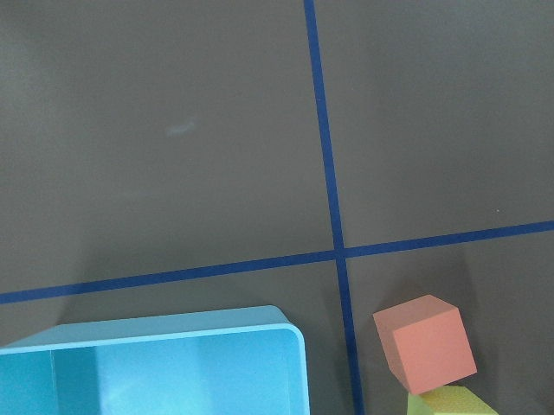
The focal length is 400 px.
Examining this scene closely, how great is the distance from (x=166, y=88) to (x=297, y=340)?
27.0cm

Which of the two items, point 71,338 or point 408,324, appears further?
point 408,324

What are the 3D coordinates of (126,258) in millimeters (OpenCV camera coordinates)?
(-148, 49, 397)

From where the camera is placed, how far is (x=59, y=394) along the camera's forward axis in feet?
1.267

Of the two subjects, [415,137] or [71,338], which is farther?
[415,137]

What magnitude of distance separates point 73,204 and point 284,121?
0.736 feet

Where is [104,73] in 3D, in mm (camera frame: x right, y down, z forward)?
(-170, -135, 396)

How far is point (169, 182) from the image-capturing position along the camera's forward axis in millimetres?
399

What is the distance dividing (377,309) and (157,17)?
1.211 ft

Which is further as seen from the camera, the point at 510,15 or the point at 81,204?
the point at 510,15

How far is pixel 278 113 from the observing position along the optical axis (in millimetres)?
406

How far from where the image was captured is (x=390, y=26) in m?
0.413

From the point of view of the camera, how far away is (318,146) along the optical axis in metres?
0.409

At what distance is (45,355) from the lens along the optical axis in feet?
1.237

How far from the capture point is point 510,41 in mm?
421

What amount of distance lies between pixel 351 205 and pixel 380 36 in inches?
6.94

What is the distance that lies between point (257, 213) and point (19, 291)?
0.801 ft

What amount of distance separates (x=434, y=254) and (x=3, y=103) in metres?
0.455

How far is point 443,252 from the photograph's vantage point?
416 millimetres

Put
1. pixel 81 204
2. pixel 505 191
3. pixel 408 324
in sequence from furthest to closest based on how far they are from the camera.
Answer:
1. pixel 505 191
2. pixel 81 204
3. pixel 408 324

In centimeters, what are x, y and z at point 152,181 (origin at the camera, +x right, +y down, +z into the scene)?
(-12.3, -2.7, 39.8)

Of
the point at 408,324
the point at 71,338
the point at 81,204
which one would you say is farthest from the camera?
the point at 81,204

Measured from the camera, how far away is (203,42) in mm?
402
